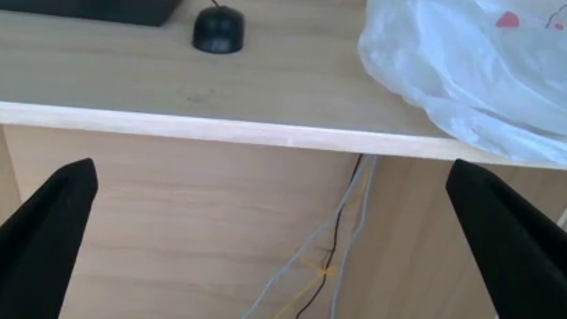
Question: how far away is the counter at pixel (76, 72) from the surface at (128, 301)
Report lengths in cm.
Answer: About 85.6 centimetres

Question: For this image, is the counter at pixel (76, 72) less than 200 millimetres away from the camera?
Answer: No

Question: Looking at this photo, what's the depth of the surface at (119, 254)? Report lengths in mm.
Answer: About 1012 millimetres

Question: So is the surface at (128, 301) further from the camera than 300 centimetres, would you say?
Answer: No

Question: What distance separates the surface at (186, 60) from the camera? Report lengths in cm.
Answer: About 42.8 centimetres

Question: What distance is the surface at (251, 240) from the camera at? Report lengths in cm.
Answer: About 100.0 centimetres

